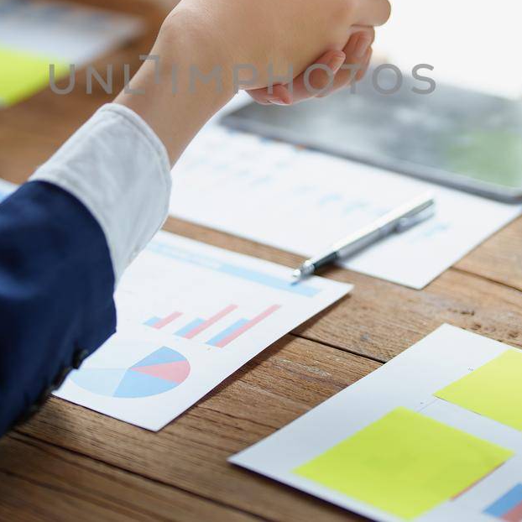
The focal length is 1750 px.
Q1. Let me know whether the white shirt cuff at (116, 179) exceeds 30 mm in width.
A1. Yep.

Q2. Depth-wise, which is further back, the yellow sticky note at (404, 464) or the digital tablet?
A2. digital tablet

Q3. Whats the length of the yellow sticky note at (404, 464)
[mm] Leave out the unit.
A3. 97

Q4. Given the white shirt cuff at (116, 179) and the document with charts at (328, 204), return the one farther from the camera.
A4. document with charts

